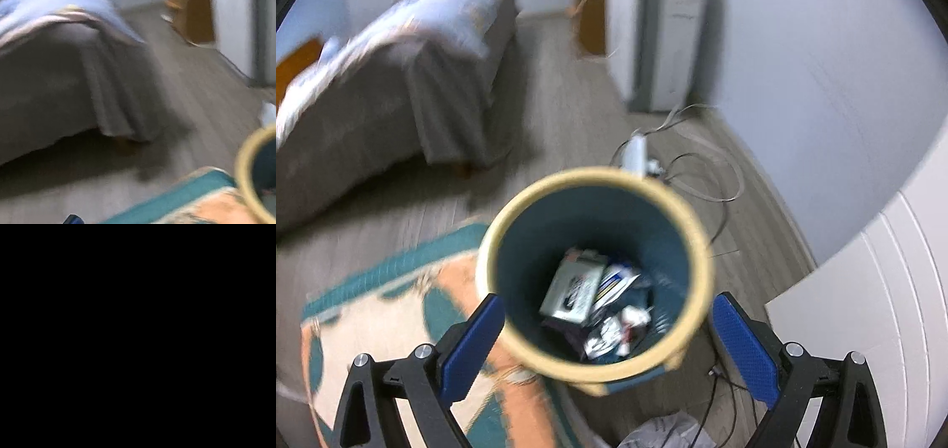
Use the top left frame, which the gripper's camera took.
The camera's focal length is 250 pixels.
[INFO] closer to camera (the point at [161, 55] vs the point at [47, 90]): the point at [47, 90]
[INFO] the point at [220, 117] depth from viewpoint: 90 centimeters
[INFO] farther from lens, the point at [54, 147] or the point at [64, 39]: the point at [54, 147]
